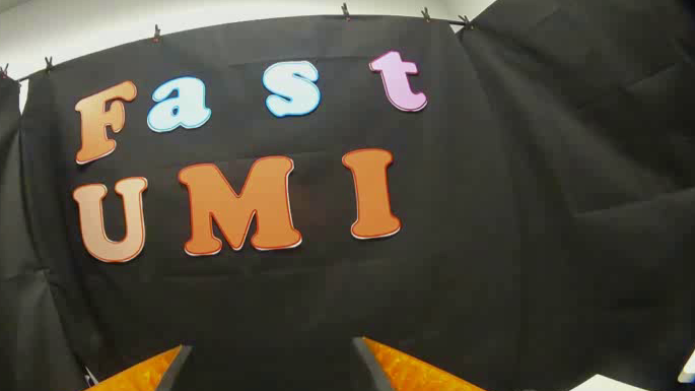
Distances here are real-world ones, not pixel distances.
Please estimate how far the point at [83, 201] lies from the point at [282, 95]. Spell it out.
thirty-five inches
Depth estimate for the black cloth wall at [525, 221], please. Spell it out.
forty-seven inches
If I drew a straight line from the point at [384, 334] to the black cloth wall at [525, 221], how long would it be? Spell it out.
twenty-nine inches
